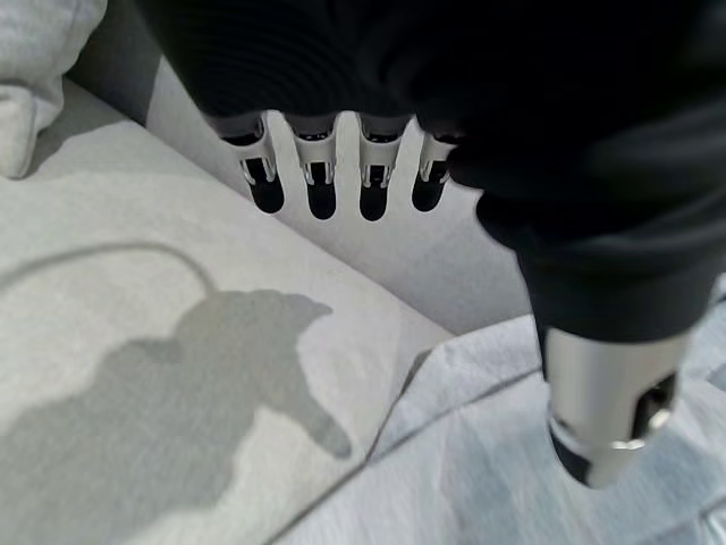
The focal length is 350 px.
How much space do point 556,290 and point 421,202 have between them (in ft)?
0.401

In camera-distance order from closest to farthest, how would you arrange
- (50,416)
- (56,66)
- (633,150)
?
(633,150)
(50,416)
(56,66)

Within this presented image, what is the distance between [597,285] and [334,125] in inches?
4.72

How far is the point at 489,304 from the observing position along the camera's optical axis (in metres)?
0.423

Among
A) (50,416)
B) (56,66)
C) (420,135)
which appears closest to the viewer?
(50,416)

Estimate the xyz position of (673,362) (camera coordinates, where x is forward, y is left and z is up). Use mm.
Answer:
(66, -56, -13)

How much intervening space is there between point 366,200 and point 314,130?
53mm

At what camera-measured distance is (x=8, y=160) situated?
0.751ft

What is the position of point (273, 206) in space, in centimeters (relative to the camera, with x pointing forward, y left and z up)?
(17.1, 4.6, 4.2)

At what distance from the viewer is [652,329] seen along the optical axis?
0.062 m

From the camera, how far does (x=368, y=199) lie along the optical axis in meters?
0.185

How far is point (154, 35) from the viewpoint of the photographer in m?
0.066

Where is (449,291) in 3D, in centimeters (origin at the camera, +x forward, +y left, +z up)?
(42.5, -9.5, 0.2)

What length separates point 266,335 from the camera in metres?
0.231

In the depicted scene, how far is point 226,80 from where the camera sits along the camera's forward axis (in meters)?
0.074

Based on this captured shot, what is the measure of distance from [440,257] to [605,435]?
1.140 feet

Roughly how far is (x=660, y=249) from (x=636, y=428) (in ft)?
0.132

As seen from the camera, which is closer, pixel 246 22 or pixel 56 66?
pixel 246 22

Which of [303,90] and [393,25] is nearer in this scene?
[393,25]

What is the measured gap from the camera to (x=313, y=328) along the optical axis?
0.265m

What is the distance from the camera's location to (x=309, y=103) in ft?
0.255

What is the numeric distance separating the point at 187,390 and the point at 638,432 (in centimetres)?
17.4

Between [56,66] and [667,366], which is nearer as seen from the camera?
[667,366]
